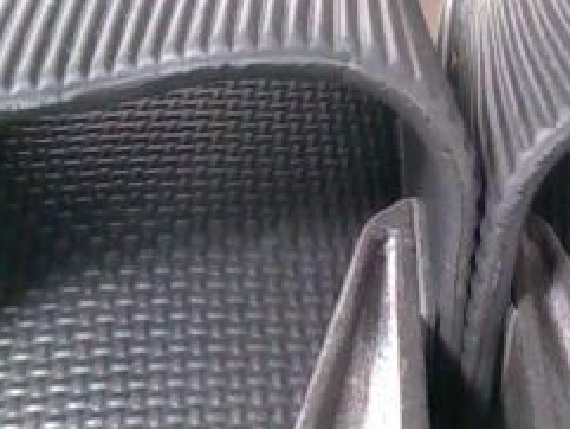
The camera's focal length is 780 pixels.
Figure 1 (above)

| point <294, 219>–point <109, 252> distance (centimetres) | 4.1 |
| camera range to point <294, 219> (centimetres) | 17.5 |
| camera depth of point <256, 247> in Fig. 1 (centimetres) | 17.3 |
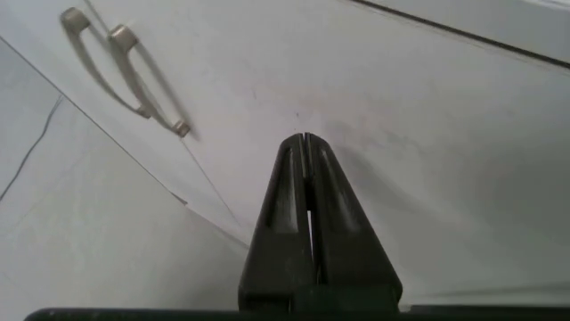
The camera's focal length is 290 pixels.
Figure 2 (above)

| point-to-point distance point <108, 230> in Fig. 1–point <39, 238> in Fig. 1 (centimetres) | 1.5 |
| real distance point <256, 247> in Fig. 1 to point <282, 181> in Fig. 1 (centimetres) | 1.7 |
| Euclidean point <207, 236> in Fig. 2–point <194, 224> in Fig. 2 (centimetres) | 5.4 |
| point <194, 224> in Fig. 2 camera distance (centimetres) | 89.4 |
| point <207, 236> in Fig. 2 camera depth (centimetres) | 88.1 |
